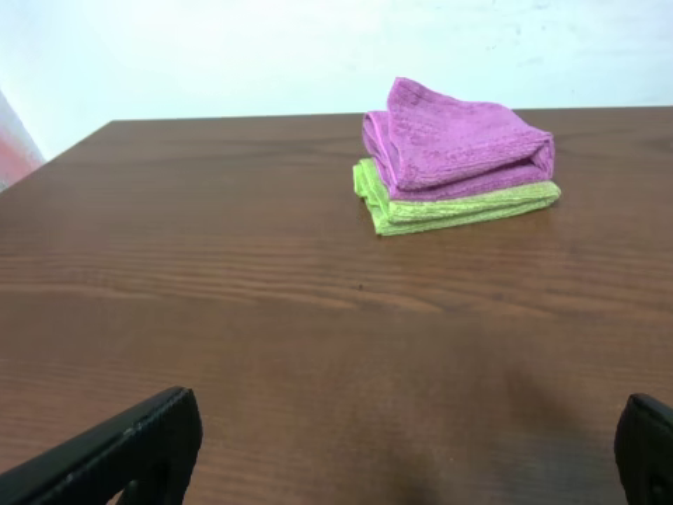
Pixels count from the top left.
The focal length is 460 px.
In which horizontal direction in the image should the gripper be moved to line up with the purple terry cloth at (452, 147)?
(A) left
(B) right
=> (B) right
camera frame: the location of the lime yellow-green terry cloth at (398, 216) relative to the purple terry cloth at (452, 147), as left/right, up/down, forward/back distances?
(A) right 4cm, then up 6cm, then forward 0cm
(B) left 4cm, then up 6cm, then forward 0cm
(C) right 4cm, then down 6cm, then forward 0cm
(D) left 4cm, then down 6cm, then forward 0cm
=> (D) left 4cm, then down 6cm, then forward 0cm
